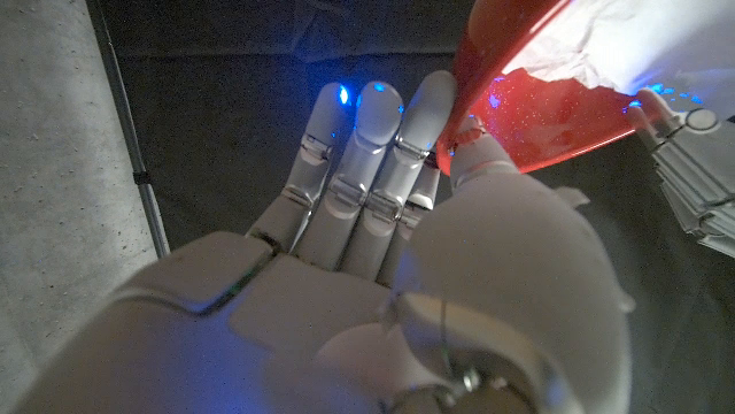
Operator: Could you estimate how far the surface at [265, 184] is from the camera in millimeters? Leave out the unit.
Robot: 537
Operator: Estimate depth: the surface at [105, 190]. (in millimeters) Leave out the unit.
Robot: 548
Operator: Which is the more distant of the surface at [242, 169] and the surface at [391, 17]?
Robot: surface at [242, 169]
